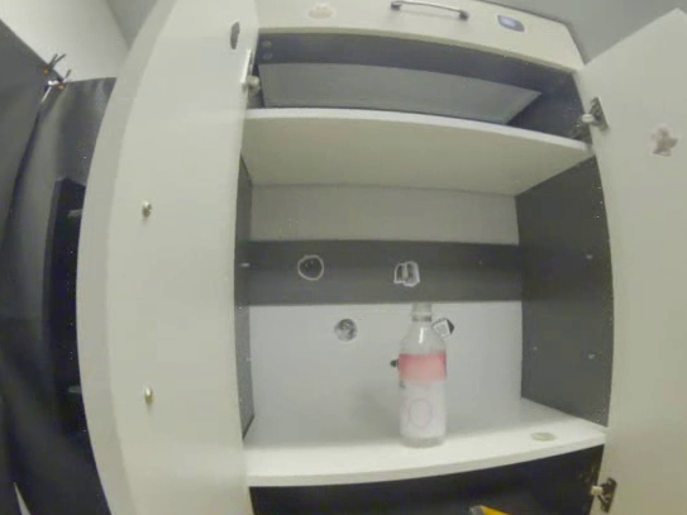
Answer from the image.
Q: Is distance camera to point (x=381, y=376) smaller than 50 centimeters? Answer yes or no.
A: no
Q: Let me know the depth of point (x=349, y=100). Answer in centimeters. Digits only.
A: 70.0
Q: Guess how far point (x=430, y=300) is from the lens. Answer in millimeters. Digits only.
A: 710
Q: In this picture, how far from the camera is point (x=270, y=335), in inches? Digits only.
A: 26.2
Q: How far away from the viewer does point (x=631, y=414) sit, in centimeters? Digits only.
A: 38.1
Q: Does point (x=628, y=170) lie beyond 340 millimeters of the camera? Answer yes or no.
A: yes
